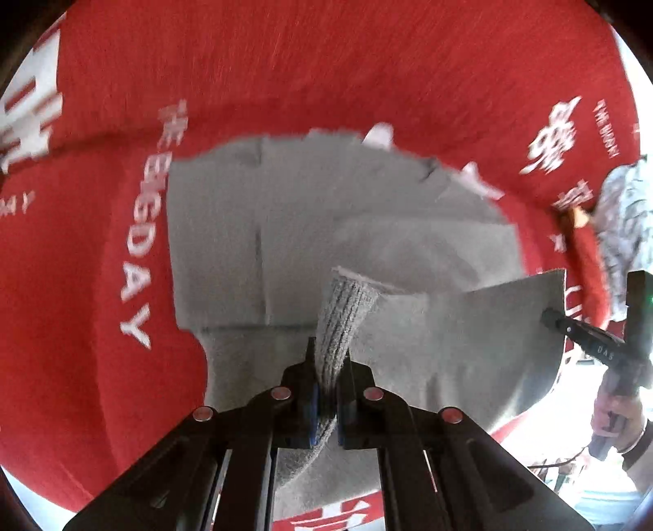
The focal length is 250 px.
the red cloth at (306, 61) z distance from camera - 191 millimeters
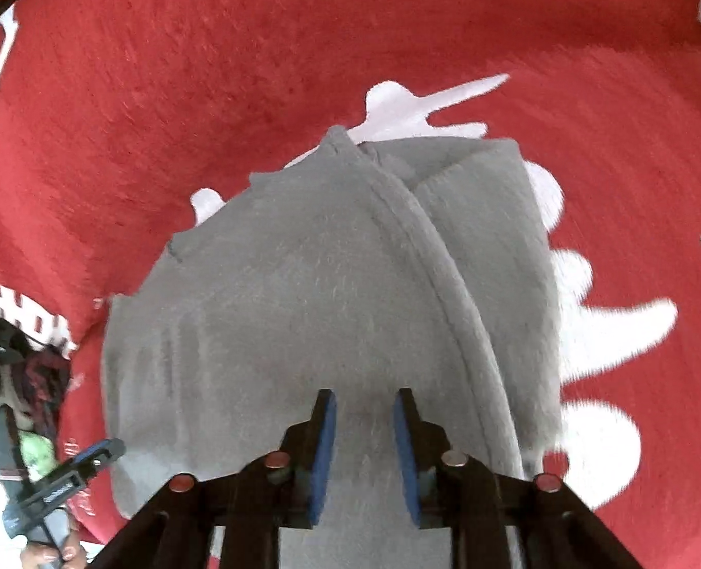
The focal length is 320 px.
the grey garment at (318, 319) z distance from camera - 167 millimeters
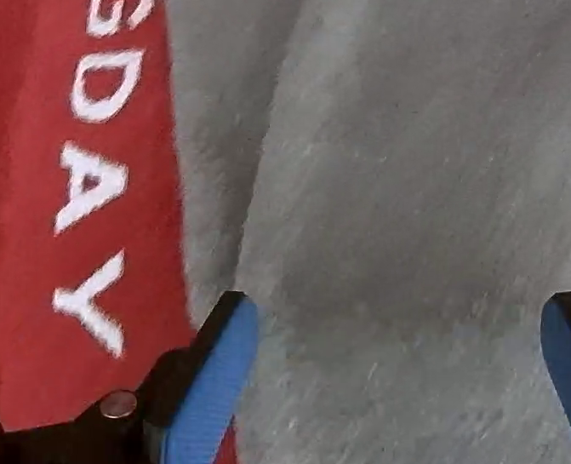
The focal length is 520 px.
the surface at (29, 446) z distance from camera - 81 millimeters
